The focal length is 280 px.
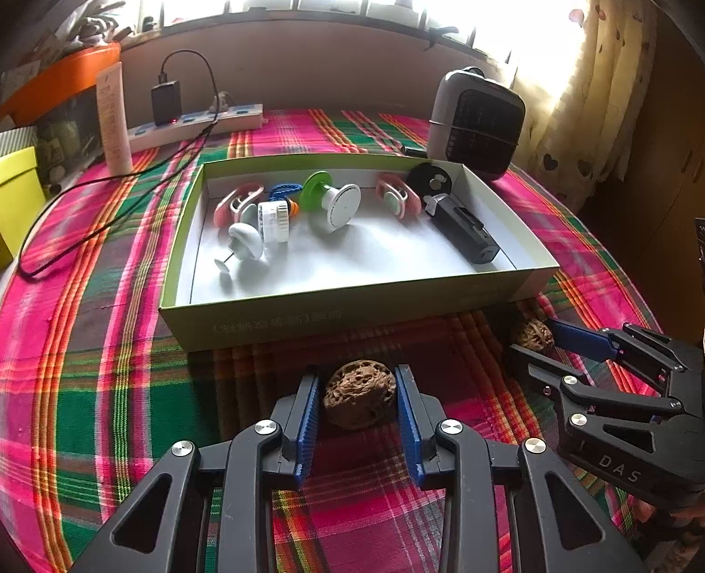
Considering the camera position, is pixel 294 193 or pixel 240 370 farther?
pixel 294 193

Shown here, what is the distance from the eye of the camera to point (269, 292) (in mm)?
154

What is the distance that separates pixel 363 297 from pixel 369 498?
89 mm

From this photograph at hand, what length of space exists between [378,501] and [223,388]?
8.6 centimetres

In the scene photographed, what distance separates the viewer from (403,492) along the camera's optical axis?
95 mm

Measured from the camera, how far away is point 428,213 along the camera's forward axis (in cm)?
22.7

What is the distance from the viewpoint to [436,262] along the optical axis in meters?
0.19

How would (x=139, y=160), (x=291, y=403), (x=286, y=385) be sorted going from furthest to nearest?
(x=139, y=160), (x=286, y=385), (x=291, y=403)

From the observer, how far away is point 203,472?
0.06 meters

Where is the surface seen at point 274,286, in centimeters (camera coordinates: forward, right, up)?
(15.7, -4.5, 0.0)

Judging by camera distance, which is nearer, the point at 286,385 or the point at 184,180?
the point at 286,385

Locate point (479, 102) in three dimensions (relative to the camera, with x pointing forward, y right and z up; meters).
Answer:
(0.242, 0.139, 0.207)

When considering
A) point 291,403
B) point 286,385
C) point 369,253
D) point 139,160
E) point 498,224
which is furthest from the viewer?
point 139,160

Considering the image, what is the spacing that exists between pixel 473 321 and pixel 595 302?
0.562ft

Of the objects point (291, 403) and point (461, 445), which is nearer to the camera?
point (461, 445)

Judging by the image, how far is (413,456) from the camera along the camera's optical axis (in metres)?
0.07

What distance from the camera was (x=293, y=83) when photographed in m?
0.46

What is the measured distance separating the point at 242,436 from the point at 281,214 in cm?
12.9

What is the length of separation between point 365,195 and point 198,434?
215mm

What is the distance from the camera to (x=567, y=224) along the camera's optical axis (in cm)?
30.9

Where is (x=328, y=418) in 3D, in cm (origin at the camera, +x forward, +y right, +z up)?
(10.3, -1.0, -5.2)

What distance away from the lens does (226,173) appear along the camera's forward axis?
197mm

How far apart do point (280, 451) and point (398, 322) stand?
10.1 centimetres
